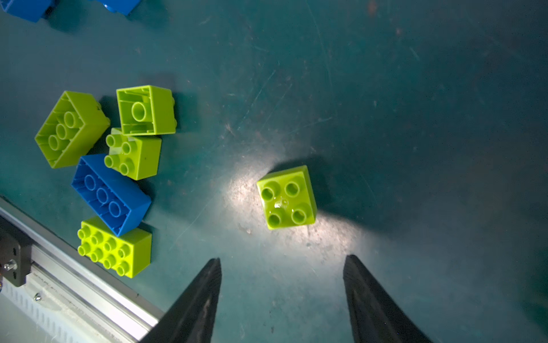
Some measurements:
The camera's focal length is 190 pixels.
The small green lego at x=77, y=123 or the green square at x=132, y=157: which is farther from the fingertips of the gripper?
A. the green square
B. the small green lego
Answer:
B.
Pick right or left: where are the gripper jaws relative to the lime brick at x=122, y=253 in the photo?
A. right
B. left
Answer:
A.
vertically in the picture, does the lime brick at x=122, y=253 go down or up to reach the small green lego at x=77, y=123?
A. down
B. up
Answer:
B.
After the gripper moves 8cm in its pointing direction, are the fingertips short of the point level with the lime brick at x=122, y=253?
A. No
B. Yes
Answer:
A.
